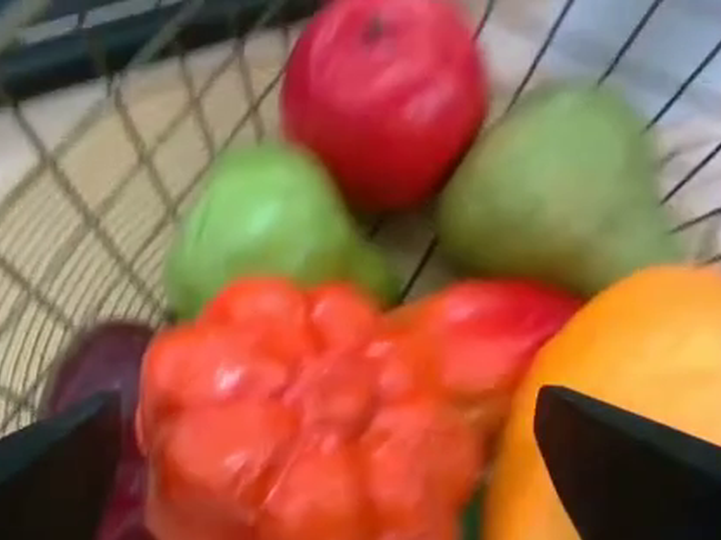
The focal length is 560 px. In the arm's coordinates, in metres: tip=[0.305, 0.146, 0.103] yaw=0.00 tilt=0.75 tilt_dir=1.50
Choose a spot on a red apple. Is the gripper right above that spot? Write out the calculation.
Red apple: pixel (385, 78)
Where the gripper would land: (322, 425)
Error right in the picture ≈ 0.031 m
Error up in the picture ≈ 0.131 m
Picture right, in the arm's axes = (cos(yaw), sin(yaw)) = (cos(0.00), sin(0.00)) = (1.000, 0.000)
Picture up, in the arm's axes = (-sin(yaw), cos(yaw)) = (0.000, 1.000)
Move = error right × picture right + error up × picture up = 0.031 × (1.000, 0.000) + 0.131 × (0.000, 1.000) = (0.031, 0.131) m
New position = tip + move = (0.305, 0.146) + (0.031, 0.131) = (0.336, 0.277) m
Distance to move = √(0.031² + 0.131²) = 0.135 m
Lined up (within 0.02 m)? 0.135 ≥ 0.02, so no
